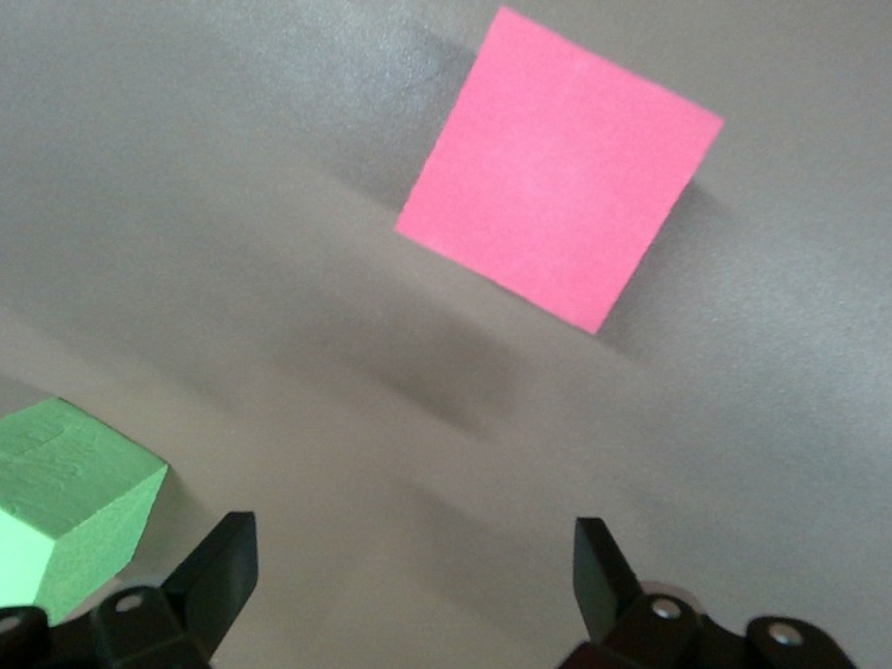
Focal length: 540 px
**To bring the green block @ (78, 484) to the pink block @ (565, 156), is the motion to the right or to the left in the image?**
right

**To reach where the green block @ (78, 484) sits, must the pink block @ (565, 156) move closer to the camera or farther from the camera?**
farther

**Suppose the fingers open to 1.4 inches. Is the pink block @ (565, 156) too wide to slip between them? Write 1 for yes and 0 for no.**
1

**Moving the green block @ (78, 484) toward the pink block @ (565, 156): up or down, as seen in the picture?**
up

